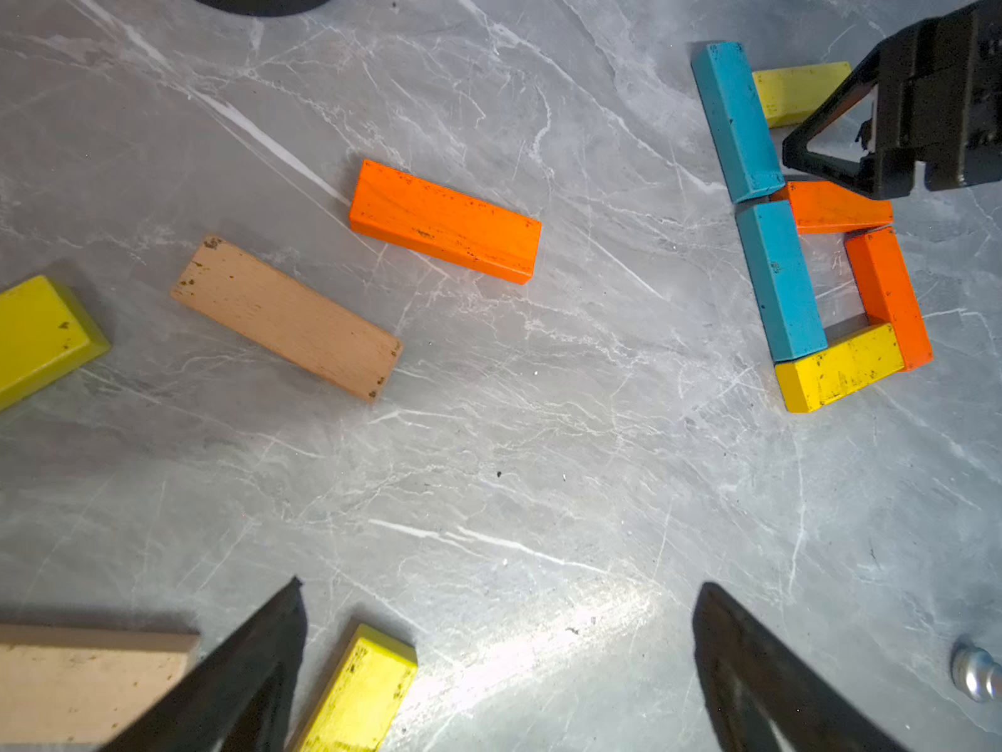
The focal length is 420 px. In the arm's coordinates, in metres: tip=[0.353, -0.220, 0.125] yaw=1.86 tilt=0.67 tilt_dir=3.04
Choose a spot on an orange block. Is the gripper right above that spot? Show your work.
Orange block: pixel (447, 222)
Where the gripper would land: (437, 518)
Offset right in the picture: about 0.000 m
Offset up in the picture: about 0.128 m
Picture right, in the arm's axes = (cos(yaw), sin(yaw)) = (cos(1.86), sin(1.86)) = (-0.285, 0.958)
Picture up, in the arm's axes = (-sin(yaw), cos(yaw)) = (-0.958, -0.285)
Move = offset right * picture right + offset up * picture up = 0.000 * (-0.285, 0.958) + 0.128 * (-0.958, -0.285) = (-0.123, -0.036) m
Goal = tip + move = (0.353, -0.220) + (-0.123, -0.036) = (0.230, -0.256) m
Distance to move = sqrt((-0.123)^2 + (-0.036)^2) = 0.128 m
Lined up (within 0.02 m)? 0.128 >= 0.02, so no
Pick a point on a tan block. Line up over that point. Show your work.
Tan block: pixel (46, 677)
Where the gripper would land: (437, 518)
Offset right in the picture: about -0.137 m
Offset up in the picture: about -0.042 m
Picture right, in the arm's axes = (cos(yaw), sin(yaw)) = (cos(1.86), sin(1.86)) = (-0.285, 0.958)
Picture up, in the arm's axes = (-sin(yaw), cos(yaw)) = (-0.958, -0.285)
Move = offset right * picture right + offset up * picture up = -0.137 * (-0.285, 0.958) + (-0.042) * (-0.958, -0.285) = (0.079, -0.119) m
Goal = tip + move = (0.353, -0.220) + (0.079, -0.119) = (0.432, -0.339) m
Distance to move = sqrt(0.079^2 + (-0.119)^2) = 0.143 m
Already lined up (within 0.02 m)? 0.143 >= 0.02, so no
